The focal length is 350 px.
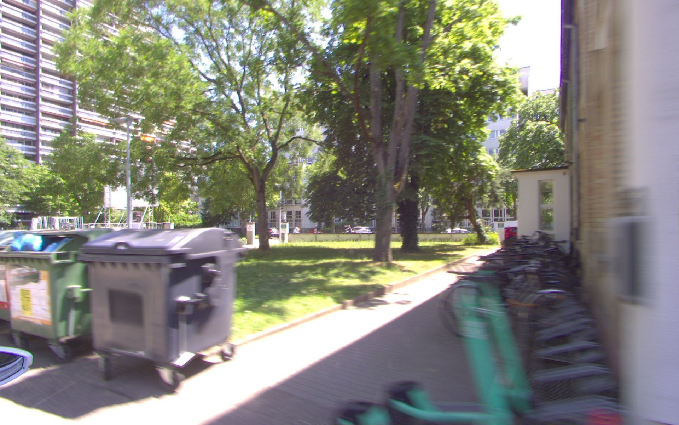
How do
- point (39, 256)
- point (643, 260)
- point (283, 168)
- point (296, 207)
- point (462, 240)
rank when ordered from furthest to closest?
1. point (296, 207)
2. point (462, 240)
3. point (283, 168)
4. point (39, 256)
5. point (643, 260)

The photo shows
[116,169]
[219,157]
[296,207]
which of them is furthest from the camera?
[296,207]

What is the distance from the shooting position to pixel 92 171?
13785mm

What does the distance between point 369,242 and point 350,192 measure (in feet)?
31.1

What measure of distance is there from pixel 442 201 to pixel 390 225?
11.9 metres

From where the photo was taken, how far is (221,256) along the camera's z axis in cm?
350

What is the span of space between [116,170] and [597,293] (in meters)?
15.2

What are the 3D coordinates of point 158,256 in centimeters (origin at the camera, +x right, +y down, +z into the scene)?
(-157, 32, 301)

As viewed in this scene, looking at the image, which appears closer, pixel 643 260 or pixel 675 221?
pixel 675 221

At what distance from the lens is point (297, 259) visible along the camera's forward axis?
42.6 ft

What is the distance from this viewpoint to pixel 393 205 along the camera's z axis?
37.5ft

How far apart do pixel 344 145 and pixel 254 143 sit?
4938 mm

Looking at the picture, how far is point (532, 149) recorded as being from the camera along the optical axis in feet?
100

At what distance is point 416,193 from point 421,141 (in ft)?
12.6

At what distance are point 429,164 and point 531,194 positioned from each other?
489 cm

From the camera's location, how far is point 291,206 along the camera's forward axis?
59.0 m

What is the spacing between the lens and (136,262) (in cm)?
310

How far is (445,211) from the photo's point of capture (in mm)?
24027

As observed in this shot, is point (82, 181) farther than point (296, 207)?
No

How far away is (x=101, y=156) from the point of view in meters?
13.5

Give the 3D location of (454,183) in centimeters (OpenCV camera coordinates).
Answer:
(772, -231, 2345)

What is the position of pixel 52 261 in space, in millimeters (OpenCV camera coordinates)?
(-3107, 443, 3751)

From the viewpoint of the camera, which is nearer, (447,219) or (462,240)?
(447,219)
